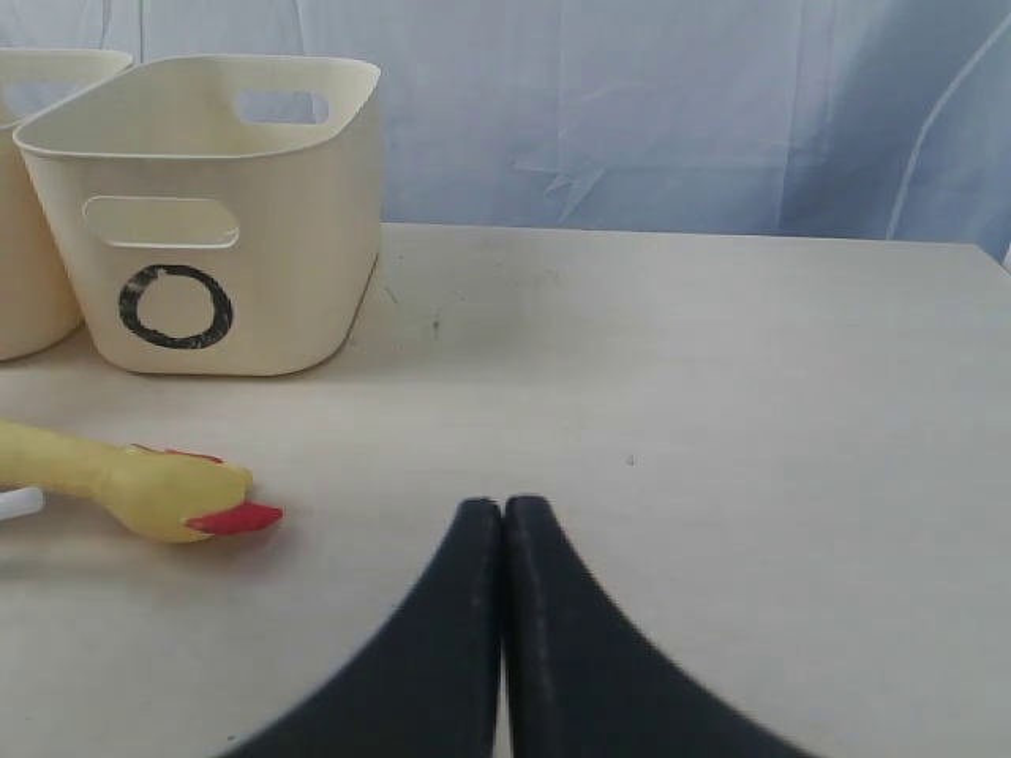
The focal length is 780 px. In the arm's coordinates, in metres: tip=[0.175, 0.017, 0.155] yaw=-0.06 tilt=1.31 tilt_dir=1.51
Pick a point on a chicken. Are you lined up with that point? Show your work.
Chicken: at (169, 496)
Spot straight below the gripper: below the picture
Error right in the picture ≈ -0.141 m
Error up in the picture ≈ 0.166 m
Picture right, in the arm's axes = (cos(yaw), sin(yaw)) = (cos(-0.06), sin(-0.06)) = (0.998, -0.060)
Picture up, in the arm's axes = (-sin(yaw), cos(yaw)) = (0.060, 0.998)
Move = error right * picture right + error up * picture up = -0.141 * (0.998, -0.060) + 0.166 * (0.060, 0.998) = (-0.131, 0.174) m
Goal = tip + move = (0.175, 0.017) + (-0.131, 0.174) = (0.044, 0.191) m
Length of the move = sqrt((-0.131)^2 + 0.174^2) = 0.218 m
Lined up (within 0.02 m)? 0.218 >= 0.02, so no
